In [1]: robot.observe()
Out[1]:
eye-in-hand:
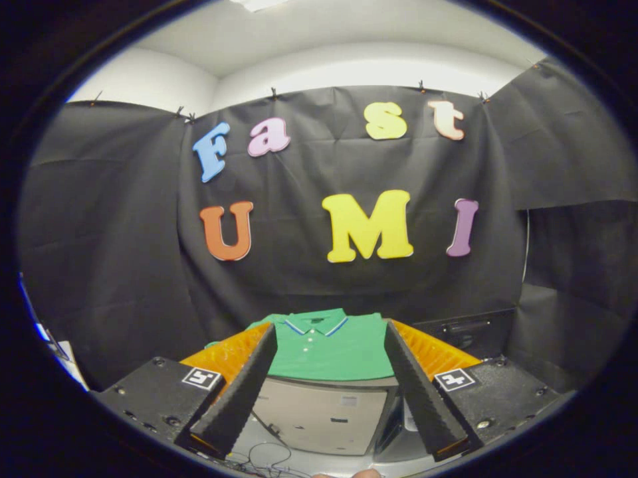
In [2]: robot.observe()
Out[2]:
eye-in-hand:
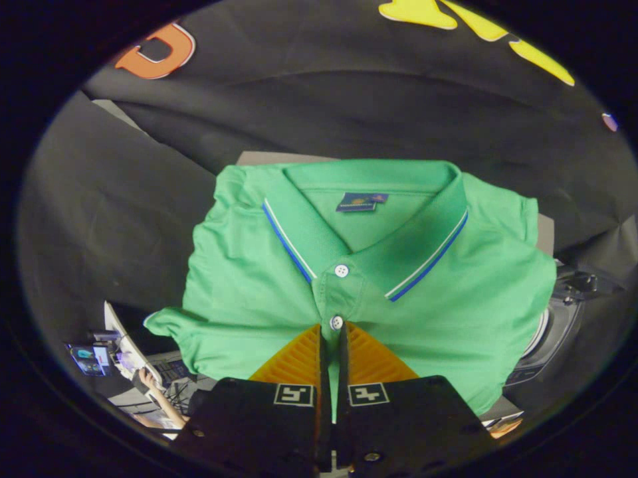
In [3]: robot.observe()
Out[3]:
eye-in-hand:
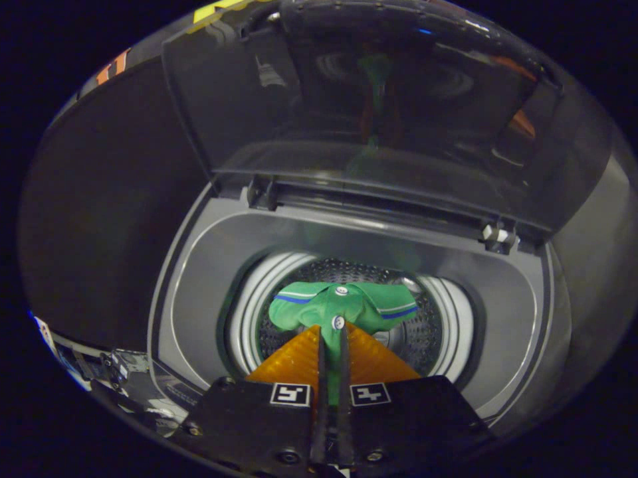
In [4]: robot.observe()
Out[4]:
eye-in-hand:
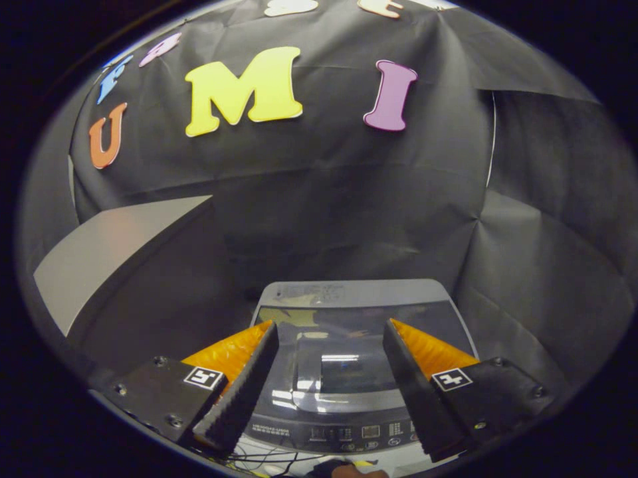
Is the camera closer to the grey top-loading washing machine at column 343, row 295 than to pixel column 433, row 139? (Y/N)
Y
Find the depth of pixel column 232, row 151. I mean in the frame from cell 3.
197 millimetres
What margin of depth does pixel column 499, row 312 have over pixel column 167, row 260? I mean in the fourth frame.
240 millimetres
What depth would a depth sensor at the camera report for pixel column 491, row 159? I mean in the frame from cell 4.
472 millimetres
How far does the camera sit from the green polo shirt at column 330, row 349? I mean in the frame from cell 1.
401 millimetres
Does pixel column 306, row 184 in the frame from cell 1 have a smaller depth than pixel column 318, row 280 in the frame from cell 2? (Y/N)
N
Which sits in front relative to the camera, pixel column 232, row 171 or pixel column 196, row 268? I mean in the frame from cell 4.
Pixel column 196, row 268
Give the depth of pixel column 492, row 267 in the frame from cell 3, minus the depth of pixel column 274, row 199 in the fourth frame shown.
-521 millimetres
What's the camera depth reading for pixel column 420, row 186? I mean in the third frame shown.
165 millimetres
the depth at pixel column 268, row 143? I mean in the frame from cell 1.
948 millimetres
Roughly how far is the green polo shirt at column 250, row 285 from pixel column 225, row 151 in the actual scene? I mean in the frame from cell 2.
936 millimetres
